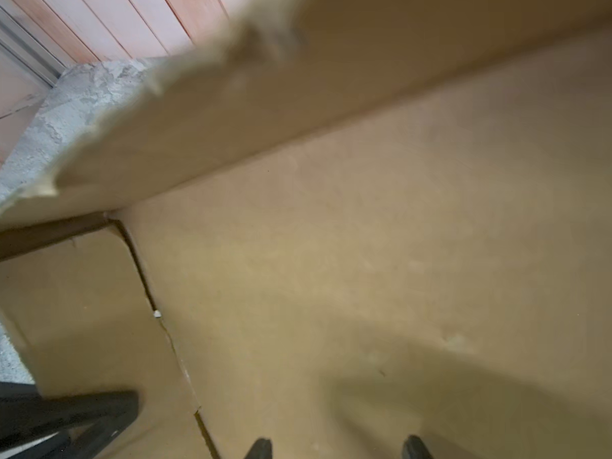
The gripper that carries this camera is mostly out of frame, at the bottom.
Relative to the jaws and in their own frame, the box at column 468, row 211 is 2.9 cm to the right, 6.4 cm up and 0.5 cm forward.
